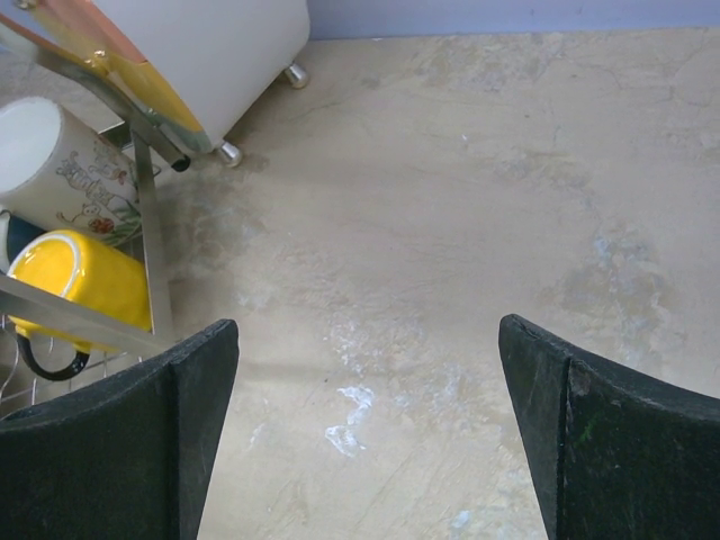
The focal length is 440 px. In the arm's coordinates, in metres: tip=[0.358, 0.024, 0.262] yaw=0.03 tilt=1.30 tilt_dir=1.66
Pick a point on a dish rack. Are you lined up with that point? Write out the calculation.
Dish rack: at (26, 303)
Going straight down, the gripper lands at: (432, 407)
Offset right in the picture: about -0.194 m
Offset up in the picture: about 0.035 m
Picture right, in the arm's axes = (cos(yaw), sin(yaw)) = (cos(0.03), sin(0.03)) = (1.000, 0.030)
Picture up, in the arm's axes = (-sin(yaw), cos(yaw)) = (-0.030, 1.000)
Move = offset right * picture right + offset up * picture up = -0.194 * (1.000, 0.030) + 0.035 * (-0.030, 1.000) = (-0.195, 0.029) m
New position = tip + move = (0.358, 0.024) + (-0.195, 0.029) = (0.163, 0.053) m
Distance to move = sqrt((-0.195)^2 + 0.029^2) = 0.197 m
Lined up (within 0.02 m)? 0.197 >= 0.02, so no
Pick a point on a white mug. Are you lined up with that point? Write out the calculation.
White mug: at (65, 179)
Going straight down, the gripper lands at: (432, 407)
Offset right in the picture: about -0.276 m
Offset up in the picture: about 0.172 m
Picture right, in the arm's axes = (cos(yaw), sin(yaw)) = (cos(0.03), sin(0.03)) = (1.000, 0.030)
Picture up, in the arm's axes = (-sin(yaw), cos(yaw)) = (-0.030, 1.000)
Move = offset right * picture right + offset up * picture up = -0.276 * (1.000, 0.030) + 0.172 * (-0.030, 1.000) = (-0.281, 0.164) m
New position = tip + move = (0.358, 0.024) + (-0.281, 0.164) = (0.077, 0.188) m
Distance to move = sqrt((-0.281)^2 + 0.164^2) = 0.325 m
Lined up (within 0.02 m)? 0.325 >= 0.02, so no
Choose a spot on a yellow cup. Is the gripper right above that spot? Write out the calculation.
Yellow cup: at (63, 263)
Going straight down, the gripper lands at: (432, 407)
Offset right in the picture: about -0.263 m
Offset up in the picture: about 0.098 m
Picture right, in the arm's axes = (cos(yaw), sin(yaw)) = (cos(0.03), sin(0.03)) = (1.000, 0.030)
Picture up, in the arm's axes = (-sin(yaw), cos(yaw)) = (-0.030, 1.000)
Move = offset right * picture right + offset up * picture up = -0.263 * (1.000, 0.030) + 0.098 * (-0.030, 1.000) = (-0.266, 0.090) m
New position = tip + move = (0.358, 0.024) + (-0.266, 0.090) = (0.092, 0.114) m
Distance to move = sqrt((-0.266)^2 + 0.090^2) = 0.281 m
Lined up (within 0.02 m)? 0.281 >= 0.02, so no
